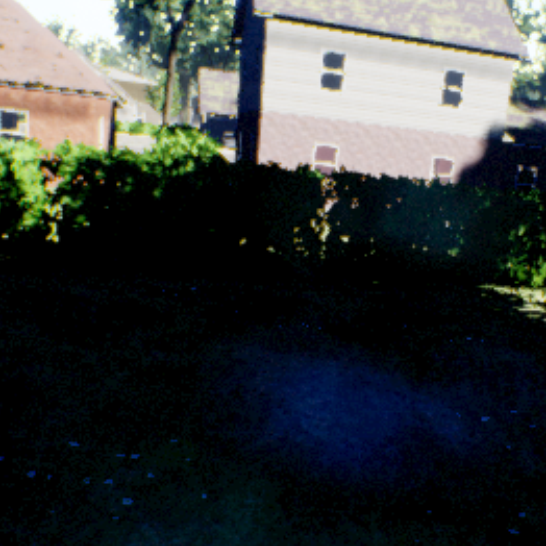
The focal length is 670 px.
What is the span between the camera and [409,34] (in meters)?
25.9

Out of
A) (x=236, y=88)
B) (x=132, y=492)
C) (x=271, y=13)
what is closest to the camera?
(x=132, y=492)

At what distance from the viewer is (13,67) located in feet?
82.3

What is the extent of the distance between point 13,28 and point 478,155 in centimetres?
1819

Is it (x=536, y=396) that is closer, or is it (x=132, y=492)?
(x=132, y=492)

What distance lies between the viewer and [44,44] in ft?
85.7

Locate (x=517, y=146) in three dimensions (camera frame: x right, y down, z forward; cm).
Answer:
(1062, -547, 2767)

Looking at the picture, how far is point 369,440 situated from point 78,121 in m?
21.3

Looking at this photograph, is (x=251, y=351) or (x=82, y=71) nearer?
(x=251, y=351)

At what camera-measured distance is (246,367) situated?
28.9 feet

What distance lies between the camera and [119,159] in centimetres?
1345

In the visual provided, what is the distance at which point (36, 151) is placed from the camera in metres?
13.4

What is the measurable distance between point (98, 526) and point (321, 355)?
468cm

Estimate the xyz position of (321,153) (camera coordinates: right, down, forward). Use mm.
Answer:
(2878, -6500, 36733)

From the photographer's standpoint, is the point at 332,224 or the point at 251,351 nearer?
the point at 251,351

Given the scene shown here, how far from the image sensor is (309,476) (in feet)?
20.0

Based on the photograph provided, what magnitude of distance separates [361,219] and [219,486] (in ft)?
29.7

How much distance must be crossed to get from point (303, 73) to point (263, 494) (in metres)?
22.3

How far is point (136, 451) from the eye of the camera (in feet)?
21.2

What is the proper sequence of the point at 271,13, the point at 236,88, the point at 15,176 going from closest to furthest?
the point at 15,176 → the point at 271,13 → the point at 236,88

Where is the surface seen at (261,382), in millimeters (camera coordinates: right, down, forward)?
(-93, 1355, 8322)

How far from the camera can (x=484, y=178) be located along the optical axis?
1093 inches

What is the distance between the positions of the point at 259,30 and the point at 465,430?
23.8m
